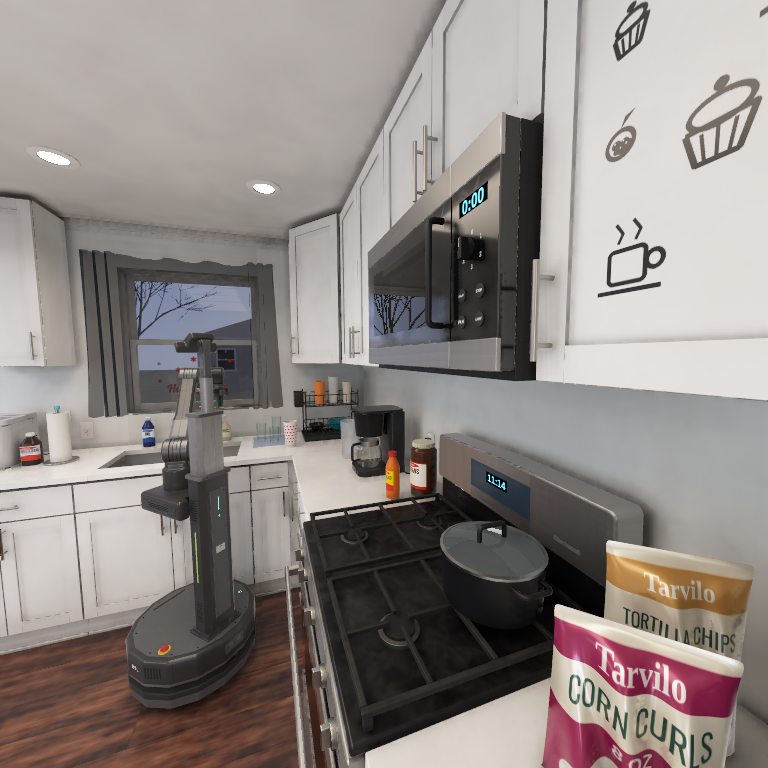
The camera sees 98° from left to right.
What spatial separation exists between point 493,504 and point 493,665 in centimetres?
48.1

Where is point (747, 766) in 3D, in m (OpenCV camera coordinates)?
(0.539, 0.567, 0.495)

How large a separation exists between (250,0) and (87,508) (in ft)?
7.35

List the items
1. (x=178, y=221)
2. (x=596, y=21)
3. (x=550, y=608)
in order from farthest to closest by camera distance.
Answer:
(x=178, y=221)
(x=550, y=608)
(x=596, y=21)

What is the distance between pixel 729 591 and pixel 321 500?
1221 millimetres

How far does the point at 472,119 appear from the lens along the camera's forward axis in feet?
2.39

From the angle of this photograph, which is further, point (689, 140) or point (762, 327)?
point (689, 140)

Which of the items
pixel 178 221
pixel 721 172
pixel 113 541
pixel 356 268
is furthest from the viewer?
pixel 178 221

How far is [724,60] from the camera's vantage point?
1.087 feet

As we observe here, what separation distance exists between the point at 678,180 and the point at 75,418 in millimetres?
3052

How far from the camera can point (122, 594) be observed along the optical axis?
1858mm

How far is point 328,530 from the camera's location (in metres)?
1.16

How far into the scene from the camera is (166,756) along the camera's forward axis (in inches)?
50.40

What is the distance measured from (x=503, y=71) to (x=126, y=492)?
2.34 meters

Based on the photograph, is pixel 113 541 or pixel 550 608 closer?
pixel 550 608

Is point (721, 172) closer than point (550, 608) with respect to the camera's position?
Yes

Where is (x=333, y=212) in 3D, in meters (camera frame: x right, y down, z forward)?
(-0.315, -1.071, 2.084)

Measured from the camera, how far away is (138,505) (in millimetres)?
1849

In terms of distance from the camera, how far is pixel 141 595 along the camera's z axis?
188.9 cm

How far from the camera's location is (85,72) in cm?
105.0

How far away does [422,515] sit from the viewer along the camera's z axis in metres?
1.26

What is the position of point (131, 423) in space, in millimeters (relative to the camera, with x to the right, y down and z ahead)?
(-1761, 276, 2328)

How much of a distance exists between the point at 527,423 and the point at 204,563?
4.905 ft
